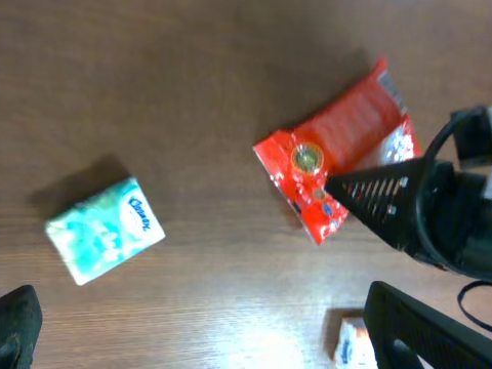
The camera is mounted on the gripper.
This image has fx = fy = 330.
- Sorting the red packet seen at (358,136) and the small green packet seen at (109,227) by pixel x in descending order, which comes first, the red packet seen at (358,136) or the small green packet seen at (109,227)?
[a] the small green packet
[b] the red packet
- b
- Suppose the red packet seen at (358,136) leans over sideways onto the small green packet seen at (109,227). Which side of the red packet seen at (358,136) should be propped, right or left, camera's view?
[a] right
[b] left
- b
